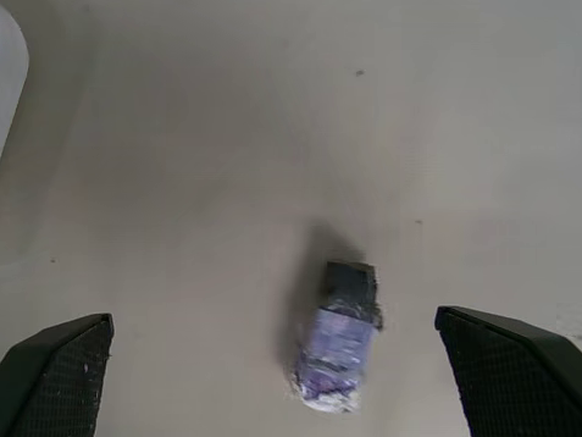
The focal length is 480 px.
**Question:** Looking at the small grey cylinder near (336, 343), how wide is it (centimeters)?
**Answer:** 1.8 cm.

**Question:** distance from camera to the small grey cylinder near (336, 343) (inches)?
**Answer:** 5.4 in.

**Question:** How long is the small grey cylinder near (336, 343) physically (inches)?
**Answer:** 1.8 in.

